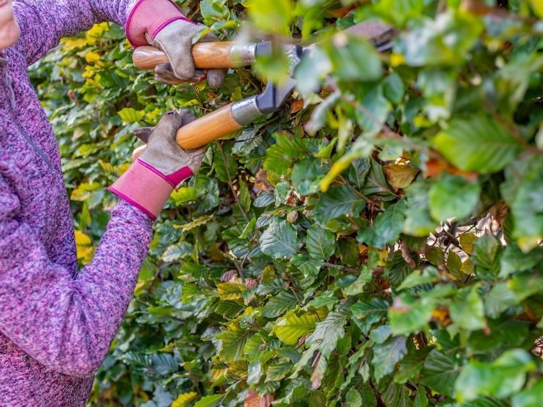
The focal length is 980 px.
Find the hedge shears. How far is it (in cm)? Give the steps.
Pixel: (244, 59)
Edge pixels: (177, 131), (393, 31)
Apparent size = sqrt((393 - 177)^2 + (131 - 31)^2) = 238 px
True size: about 43.2 cm
Depth = focal length * true size / apparent size = 980 * 43.2 / 238 = 177.9 cm
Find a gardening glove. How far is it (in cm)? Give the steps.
Pixel: (158, 166)
Edge pixels: (134, 205), (191, 113)
Apparent size = sqrt((191 - 134)^2 + (205 - 113)^2) = 108 px
True size: about 20.4 cm
Depth = focal length * true size / apparent size = 980 * 20.4 / 108 = 185.1 cm
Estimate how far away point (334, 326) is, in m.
1.71
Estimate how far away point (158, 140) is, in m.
1.85
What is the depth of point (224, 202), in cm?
220.4
